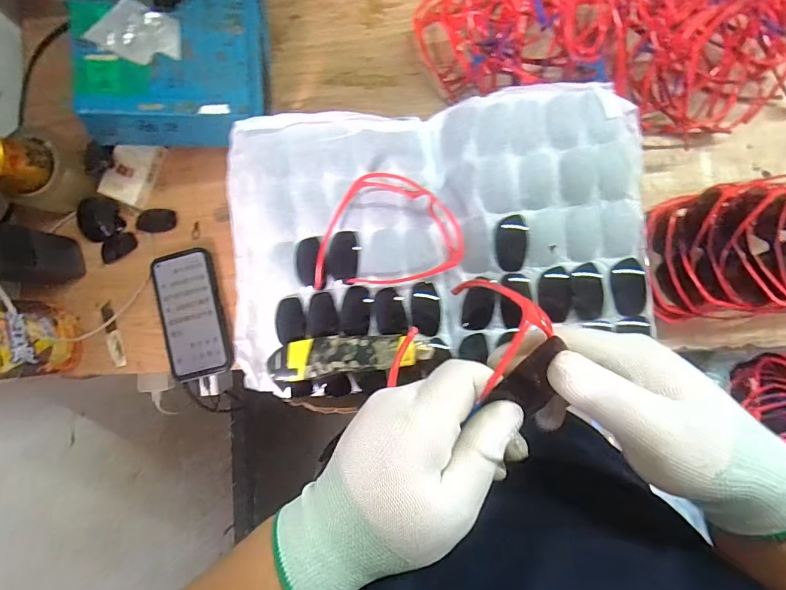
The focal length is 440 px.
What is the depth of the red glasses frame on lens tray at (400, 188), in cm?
43.8
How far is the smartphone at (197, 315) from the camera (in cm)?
56.8
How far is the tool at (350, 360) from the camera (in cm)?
43.3
